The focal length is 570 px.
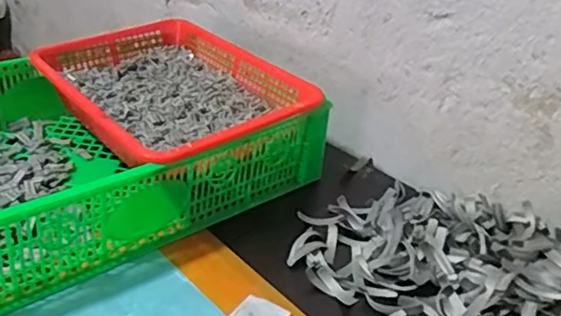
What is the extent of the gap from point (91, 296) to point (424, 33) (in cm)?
43.0

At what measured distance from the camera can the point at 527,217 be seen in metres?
0.56

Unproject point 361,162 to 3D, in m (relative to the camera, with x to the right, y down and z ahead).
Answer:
(0.100, 0.005, 0.722)

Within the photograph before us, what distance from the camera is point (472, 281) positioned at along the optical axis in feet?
1.75

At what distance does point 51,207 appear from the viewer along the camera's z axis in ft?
1.45

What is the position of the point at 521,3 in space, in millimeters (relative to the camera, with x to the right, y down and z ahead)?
(222, -143, 551)

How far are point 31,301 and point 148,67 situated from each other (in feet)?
1.18

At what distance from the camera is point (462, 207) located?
60.5cm

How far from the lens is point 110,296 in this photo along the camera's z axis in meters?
0.49

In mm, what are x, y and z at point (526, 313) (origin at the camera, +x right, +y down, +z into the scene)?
(202, 128, 500)

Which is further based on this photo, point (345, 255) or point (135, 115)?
point (135, 115)

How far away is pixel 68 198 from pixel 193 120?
238mm

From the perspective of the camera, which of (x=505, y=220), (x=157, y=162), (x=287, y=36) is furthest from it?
(x=287, y=36)

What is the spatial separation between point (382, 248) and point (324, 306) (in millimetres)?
95

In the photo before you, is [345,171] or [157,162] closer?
[157,162]

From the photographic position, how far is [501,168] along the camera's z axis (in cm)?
62.0

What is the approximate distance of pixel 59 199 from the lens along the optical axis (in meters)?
0.44

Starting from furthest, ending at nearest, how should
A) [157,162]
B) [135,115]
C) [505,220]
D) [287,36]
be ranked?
[287,36], [135,115], [505,220], [157,162]

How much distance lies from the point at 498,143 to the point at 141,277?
382 mm

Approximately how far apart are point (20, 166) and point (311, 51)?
1.264 feet

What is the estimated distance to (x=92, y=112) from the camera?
54.6cm

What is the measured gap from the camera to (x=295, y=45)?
76.9 centimetres
